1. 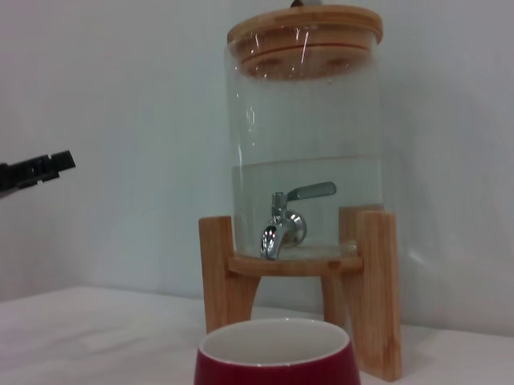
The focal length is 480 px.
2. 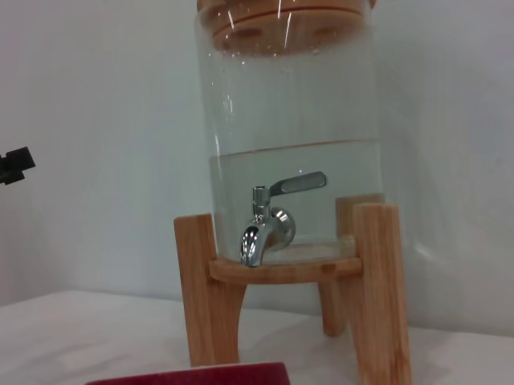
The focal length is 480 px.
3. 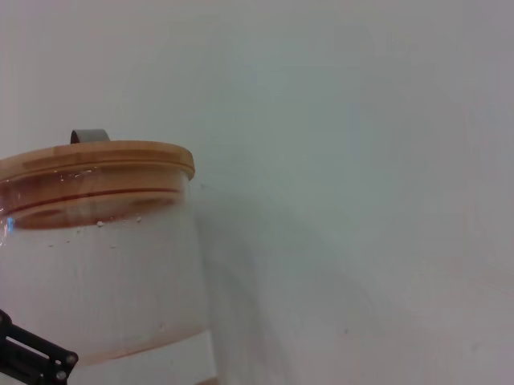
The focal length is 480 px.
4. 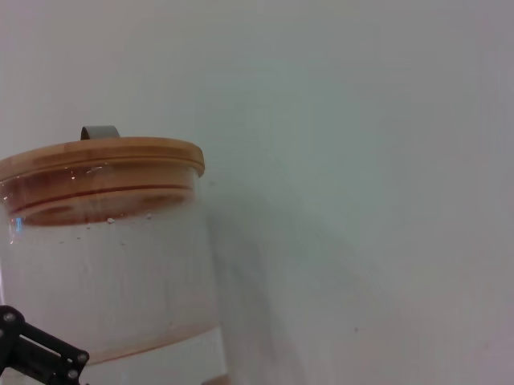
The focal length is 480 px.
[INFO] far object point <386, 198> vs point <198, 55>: point <198, 55>
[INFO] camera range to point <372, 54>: 17 in
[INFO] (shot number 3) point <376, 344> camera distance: 16 in
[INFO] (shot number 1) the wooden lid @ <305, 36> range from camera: 17 in
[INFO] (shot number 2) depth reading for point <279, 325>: 22 in
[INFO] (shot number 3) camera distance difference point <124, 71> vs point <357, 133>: 4 in
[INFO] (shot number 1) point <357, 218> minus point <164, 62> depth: -13 in
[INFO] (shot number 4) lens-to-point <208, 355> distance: 13 in
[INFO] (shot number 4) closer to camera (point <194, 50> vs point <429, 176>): point <429, 176>
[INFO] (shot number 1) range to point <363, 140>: 18 in
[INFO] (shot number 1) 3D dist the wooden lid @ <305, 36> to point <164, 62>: 16 in
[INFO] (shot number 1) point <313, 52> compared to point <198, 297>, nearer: point <313, 52>
